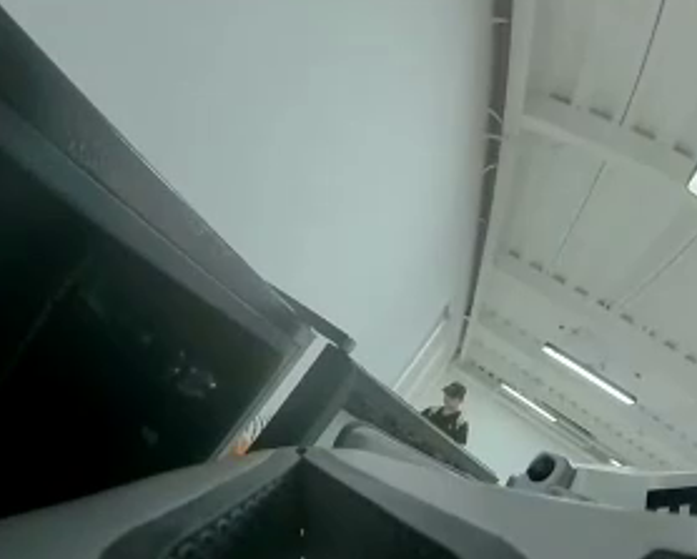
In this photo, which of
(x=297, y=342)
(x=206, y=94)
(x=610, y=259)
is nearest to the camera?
(x=297, y=342)

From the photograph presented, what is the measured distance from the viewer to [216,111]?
0.70 metres

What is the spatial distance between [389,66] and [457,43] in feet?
1.85

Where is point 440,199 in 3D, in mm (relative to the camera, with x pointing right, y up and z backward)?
(506, 438, -2042)

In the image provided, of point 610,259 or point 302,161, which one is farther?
point 610,259

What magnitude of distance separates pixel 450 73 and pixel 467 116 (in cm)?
42.7

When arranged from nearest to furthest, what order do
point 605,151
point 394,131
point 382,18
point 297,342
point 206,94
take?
point 297,342, point 206,94, point 382,18, point 394,131, point 605,151

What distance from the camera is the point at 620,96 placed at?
1.79 m

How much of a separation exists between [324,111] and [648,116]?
1.99 metres

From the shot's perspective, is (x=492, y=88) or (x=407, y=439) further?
(x=492, y=88)

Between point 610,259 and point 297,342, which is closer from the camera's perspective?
point 297,342

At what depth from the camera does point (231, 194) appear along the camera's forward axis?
33.24 inches

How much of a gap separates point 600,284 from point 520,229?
2.894ft

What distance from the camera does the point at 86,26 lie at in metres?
0.42

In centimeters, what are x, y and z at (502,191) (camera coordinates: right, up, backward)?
(121.2, 67.8, -284.5)

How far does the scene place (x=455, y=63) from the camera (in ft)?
4.97

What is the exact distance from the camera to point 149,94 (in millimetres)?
562

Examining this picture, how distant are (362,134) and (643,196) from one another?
6.882 feet

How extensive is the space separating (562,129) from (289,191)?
1.91 metres

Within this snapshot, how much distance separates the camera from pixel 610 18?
1.46m

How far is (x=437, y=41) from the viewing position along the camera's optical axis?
130.1 centimetres

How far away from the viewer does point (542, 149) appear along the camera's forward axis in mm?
2360

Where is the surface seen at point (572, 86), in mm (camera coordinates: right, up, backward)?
(1345, 1122, -1944)
